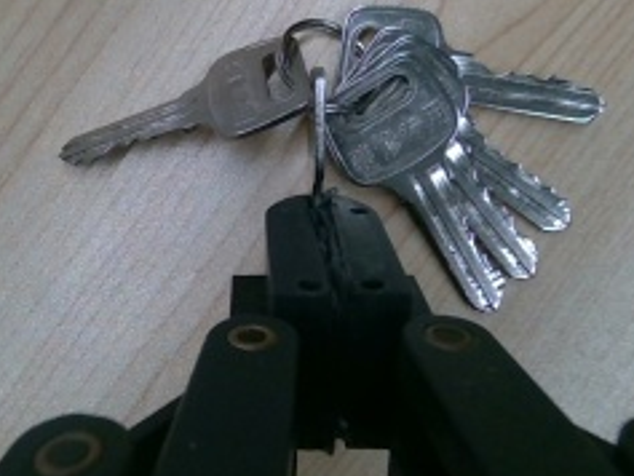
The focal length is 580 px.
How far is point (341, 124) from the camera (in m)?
0.115
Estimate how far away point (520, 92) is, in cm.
11.3
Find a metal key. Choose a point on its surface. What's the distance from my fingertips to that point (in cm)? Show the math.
Where the fingertips would meet: pixel (306, 250), depth ~ 11.4 cm
Metal key: pixel (239, 100), depth ~ 11.4 cm
Forward = object depth - fingertip depth = 11.4 - 11.4 = 0.0 cm
Right of the fingertips ~ -1.3 cm
Down from the fingertips ~ -2.9 cm
Distance = sqrt(forward**2 + right**2 + down**2) = sqrt(0.0**2 + (-1.3)**2 + (-2.9)**2) = 3.2 cm
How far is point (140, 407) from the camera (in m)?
0.116
